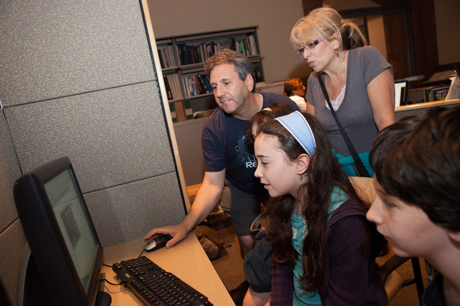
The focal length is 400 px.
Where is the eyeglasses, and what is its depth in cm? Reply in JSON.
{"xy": [309, 46], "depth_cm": 167.0}
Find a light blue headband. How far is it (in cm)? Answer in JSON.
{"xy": [299, 130], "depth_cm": 120.3}
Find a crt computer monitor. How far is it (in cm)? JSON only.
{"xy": [59, 235], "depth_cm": 89.8}
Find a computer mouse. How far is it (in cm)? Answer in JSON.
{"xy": [157, 242], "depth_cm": 136.5}
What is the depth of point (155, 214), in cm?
151.0
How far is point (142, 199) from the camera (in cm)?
148.8
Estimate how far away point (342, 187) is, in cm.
119.6
